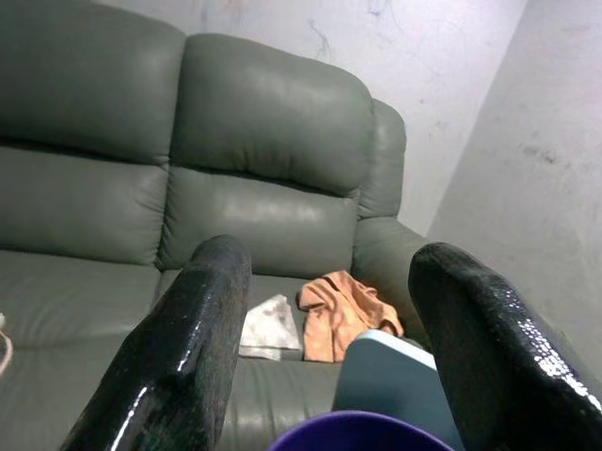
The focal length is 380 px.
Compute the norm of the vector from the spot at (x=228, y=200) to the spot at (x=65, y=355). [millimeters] 487 millimeters
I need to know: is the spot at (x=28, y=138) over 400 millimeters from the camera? yes
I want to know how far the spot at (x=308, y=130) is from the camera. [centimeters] 98.0 centimeters
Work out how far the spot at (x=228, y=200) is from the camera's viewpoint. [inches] 37.7 inches
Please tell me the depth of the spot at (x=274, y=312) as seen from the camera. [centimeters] 83.4 centimeters
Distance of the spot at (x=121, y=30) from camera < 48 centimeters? no
